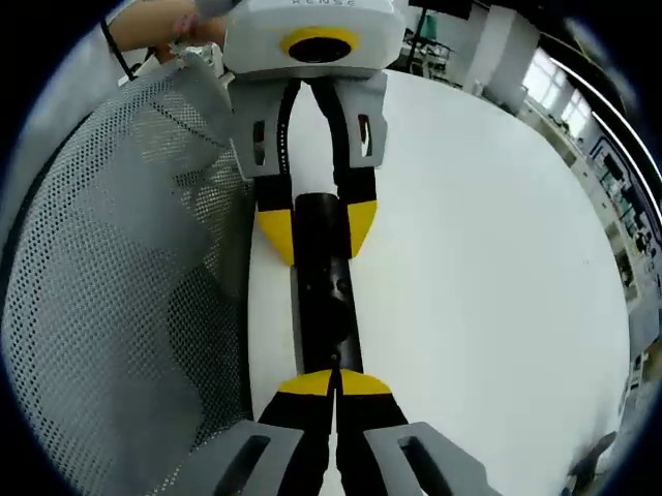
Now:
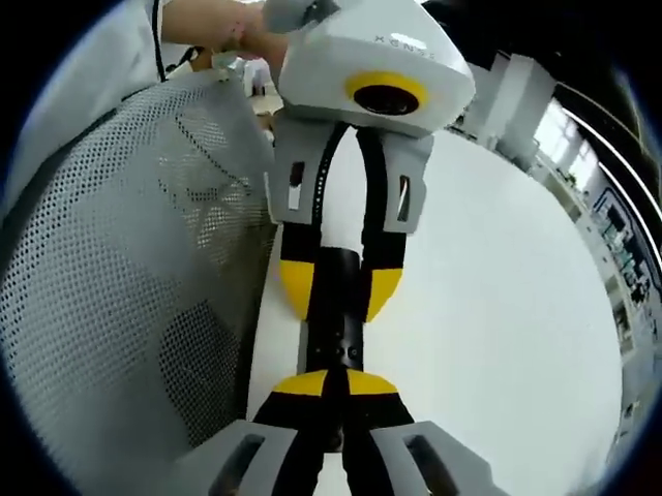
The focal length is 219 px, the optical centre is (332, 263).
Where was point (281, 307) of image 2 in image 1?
[269, 254]
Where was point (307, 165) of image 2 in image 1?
[267, 123]
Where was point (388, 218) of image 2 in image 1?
[352, 155]
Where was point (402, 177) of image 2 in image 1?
[361, 116]
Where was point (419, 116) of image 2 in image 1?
[355, 57]
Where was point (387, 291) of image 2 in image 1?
[365, 225]
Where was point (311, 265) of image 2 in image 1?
[287, 211]
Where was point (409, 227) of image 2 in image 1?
[375, 161]
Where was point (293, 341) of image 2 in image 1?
[284, 289]
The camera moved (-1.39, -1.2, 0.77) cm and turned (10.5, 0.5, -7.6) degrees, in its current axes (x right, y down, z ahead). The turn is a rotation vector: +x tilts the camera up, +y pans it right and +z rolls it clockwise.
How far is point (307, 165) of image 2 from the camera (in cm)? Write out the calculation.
Match in image 1: (267, 123)
Lens distortion: too large to triangulate
Estimated depth ~ 10.5 cm
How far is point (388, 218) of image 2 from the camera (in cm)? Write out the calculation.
Match in image 1: (352, 155)
Lens distortion: too large to triangulate
Estimated depth ~ 12.1 cm
